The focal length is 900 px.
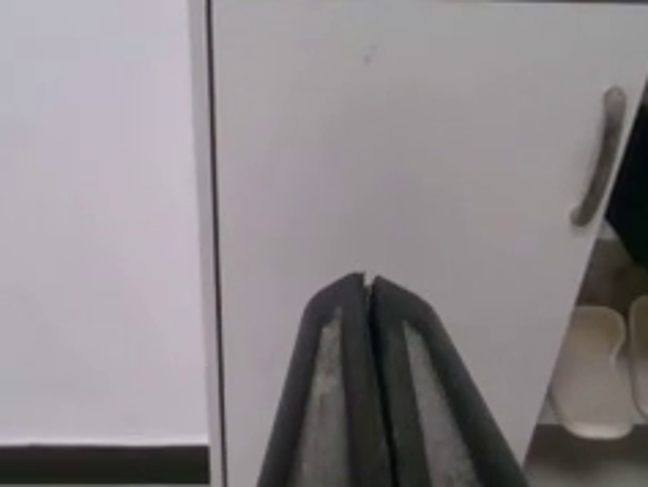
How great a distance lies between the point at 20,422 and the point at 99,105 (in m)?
0.42

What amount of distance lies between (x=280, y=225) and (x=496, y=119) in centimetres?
13.5

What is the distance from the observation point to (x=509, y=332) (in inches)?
23.96

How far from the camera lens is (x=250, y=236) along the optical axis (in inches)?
20.93

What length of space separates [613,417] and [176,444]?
1.682 ft

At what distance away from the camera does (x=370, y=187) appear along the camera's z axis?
52.3 cm

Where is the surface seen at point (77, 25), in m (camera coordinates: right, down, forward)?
(-0.200, -0.173, 0.738)

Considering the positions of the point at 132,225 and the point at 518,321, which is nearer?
the point at 518,321

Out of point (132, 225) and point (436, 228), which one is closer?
point (436, 228)

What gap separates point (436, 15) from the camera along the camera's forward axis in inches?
18.35

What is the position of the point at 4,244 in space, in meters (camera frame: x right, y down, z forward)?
(-0.310, 0.002, 0.858)

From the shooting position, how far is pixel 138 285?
896 mm

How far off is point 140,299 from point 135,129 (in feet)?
0.63

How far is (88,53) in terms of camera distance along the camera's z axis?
753 millimetres

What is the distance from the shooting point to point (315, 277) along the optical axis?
0.55m

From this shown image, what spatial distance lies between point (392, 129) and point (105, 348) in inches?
21.58

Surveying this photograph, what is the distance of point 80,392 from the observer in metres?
0.98

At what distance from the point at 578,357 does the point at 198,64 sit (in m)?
0.50

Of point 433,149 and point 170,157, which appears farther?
point 170,157

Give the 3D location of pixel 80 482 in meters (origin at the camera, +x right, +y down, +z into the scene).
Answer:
(-0.298, 0.290, 1.057)

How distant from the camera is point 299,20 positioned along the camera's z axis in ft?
1.50
